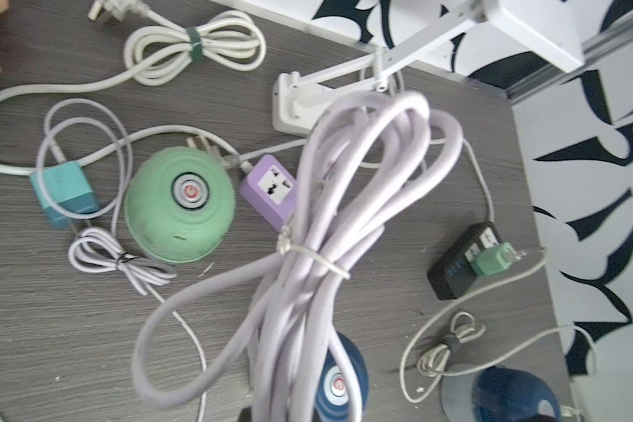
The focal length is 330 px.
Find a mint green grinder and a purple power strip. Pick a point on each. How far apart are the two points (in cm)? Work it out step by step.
Mint green grinder: pixel (180, 194), depth ≈ 24.9 cm
Purple power strip: pixel (268, 187), depth ≈ 37.9 cm
Difference across the image ≈ 7.0 cm
Depth difference = 37.9 - 24.9 = 13.0 cm
Total distance = √(difference across the image² + depth difference²) = √(7.0² + 13.0²) = 14.8 cm
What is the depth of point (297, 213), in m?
0.09
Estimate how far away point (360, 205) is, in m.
0.09
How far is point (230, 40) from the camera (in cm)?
40.4
